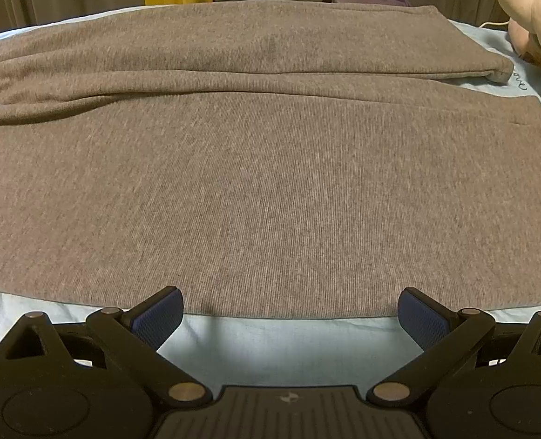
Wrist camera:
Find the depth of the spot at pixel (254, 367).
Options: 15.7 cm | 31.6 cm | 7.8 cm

15.7 cm

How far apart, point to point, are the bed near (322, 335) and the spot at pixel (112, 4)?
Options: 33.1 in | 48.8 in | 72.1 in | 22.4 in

48.8 in

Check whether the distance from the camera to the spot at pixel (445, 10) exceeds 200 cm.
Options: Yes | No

No

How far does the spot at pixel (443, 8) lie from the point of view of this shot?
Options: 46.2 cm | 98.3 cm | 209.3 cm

98.3 cm

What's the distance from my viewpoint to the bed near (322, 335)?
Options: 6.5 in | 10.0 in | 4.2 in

6.5 in

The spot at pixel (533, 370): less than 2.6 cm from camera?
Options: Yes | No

No

